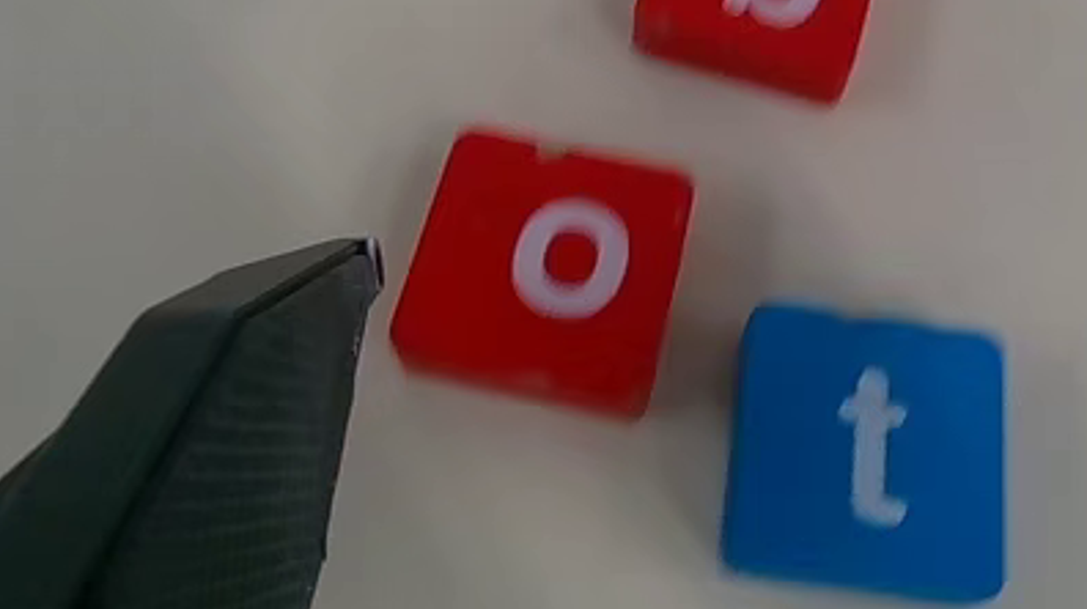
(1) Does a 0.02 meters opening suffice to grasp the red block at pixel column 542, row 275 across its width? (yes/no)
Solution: No.
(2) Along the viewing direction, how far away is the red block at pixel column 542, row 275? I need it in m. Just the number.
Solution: 0.133
